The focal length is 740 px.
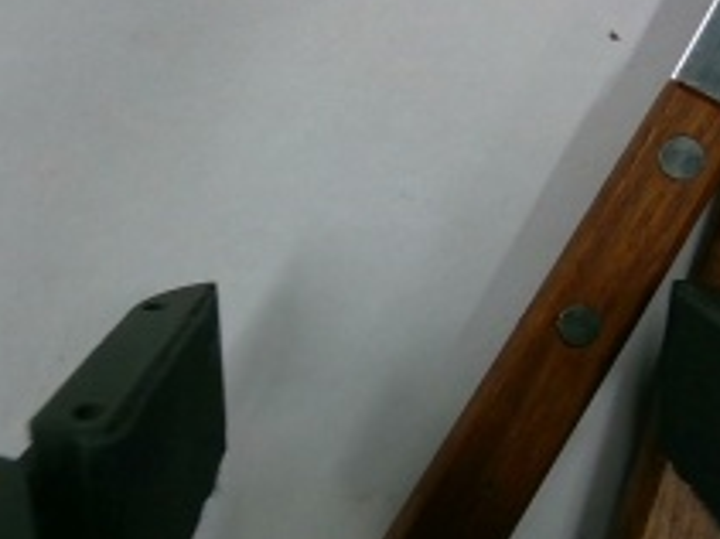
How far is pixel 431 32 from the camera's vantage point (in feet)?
0.383

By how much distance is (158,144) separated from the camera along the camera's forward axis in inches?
4.72

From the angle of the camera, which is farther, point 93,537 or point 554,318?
point 554,318

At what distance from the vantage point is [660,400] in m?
0.095

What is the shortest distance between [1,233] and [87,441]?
7.3 cm

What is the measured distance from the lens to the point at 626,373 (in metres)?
0.118

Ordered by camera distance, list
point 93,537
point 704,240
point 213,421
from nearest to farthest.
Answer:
point 93,537
point 213,421
point 704,240

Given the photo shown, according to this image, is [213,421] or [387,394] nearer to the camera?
[213,421]

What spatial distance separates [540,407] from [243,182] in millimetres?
58

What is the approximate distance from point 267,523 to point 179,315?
0.052 m

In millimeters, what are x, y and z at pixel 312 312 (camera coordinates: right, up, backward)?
(-8, -7, -120)

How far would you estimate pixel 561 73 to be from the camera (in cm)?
11.6

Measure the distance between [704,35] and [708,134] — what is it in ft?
0.053

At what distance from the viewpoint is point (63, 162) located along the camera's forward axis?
12.1cm

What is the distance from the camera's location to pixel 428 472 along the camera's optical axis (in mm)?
114

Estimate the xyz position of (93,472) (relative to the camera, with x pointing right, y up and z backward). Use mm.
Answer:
(-22, -17, -62)

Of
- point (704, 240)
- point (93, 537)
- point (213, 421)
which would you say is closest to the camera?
point (93, 537)

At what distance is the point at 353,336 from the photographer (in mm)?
119

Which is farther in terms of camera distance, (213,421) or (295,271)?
(295,271)

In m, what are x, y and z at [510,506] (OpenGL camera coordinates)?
(0.022, -0.035, -0.109)

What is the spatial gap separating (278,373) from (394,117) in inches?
1.77

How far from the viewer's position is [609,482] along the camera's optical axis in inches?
4.65

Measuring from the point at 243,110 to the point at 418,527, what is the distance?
0.070 m
